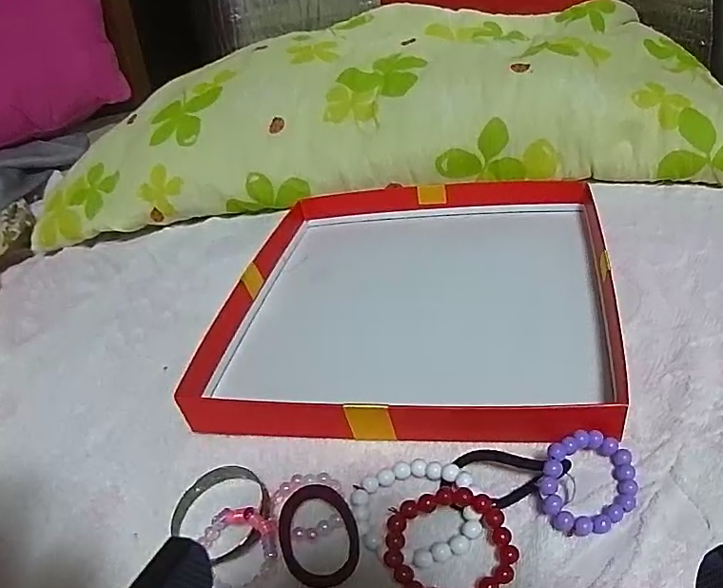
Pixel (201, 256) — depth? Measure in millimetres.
571 mm
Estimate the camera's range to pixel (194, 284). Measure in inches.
21 in
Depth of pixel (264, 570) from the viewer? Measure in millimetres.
271 mm
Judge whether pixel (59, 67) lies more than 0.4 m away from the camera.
Yes
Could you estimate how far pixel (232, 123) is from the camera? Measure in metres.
0.62 m
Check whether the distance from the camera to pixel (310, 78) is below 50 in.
Yes
